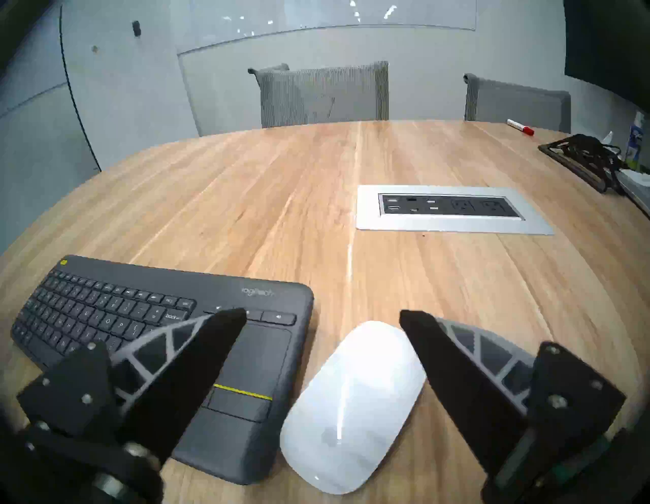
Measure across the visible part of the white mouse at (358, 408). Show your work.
Physical span ≈ 5.6 cm
Endpoints: (313, 377), (397, 435)
Span in the image = √((397 - 313)² + (435 - 377)²) = 102 px
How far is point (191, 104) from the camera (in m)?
2.48
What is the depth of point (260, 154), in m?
0.56
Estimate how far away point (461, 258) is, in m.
0.24
